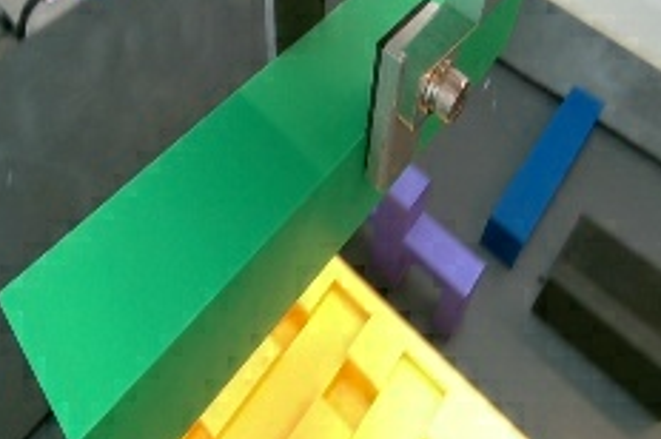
[INFO] the blue bar at (531,192) max extent: 19.3 centimetres
[INFO] depth to the yellow slab at (349,437): 32.2 centimetres
